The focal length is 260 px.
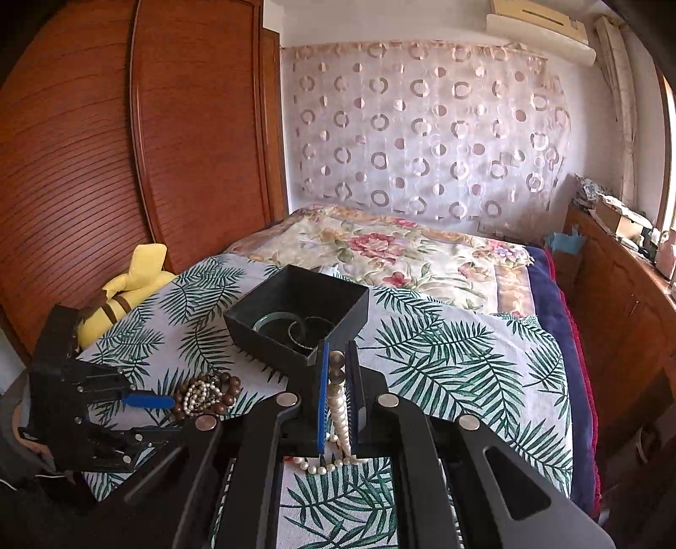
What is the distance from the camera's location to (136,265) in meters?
0.554

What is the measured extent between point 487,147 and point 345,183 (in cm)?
121.6

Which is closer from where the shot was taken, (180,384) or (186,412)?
(186,412)

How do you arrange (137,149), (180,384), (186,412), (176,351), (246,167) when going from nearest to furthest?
(186,412), (180,384), (176,351), (137,149), (246,167)

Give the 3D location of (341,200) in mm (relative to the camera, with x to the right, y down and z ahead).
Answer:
(42, -744, 2218)

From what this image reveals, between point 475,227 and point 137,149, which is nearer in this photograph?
point 137,149

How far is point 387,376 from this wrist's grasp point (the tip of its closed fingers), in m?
0.161

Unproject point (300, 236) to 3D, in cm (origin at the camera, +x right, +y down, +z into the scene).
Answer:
(-17.1, -22.7, 120.5)

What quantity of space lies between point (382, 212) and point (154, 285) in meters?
1.862

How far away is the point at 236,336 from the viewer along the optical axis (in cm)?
28.8

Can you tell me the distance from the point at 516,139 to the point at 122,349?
223.5 cm

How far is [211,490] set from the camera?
0.045 metres

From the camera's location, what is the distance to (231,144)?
103.8 centimetres

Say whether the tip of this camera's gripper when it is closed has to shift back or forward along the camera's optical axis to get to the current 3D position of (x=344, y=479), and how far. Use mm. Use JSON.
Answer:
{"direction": "forward", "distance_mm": 46}

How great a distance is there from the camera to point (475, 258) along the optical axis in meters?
1.061

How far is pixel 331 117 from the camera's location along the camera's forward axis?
1831mm

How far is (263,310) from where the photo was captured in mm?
336

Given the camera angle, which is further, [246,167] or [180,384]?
[246,167]

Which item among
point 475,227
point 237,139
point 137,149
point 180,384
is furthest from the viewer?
point 475,227

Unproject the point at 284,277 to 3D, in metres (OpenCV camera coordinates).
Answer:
(-0.073, -0.010, 0.360)

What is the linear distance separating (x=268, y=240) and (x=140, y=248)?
0.628 m

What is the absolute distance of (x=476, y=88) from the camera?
4.102ft

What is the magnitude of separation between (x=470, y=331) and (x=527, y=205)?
1858 millimetres

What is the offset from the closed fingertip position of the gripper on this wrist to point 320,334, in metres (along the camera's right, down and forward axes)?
(-0.022, 0.025, 0.187)

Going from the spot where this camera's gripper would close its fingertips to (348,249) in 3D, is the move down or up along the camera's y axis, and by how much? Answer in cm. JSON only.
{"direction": "up", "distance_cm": 19.3}

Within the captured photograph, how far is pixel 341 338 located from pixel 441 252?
98.2cm

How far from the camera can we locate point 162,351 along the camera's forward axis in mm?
299
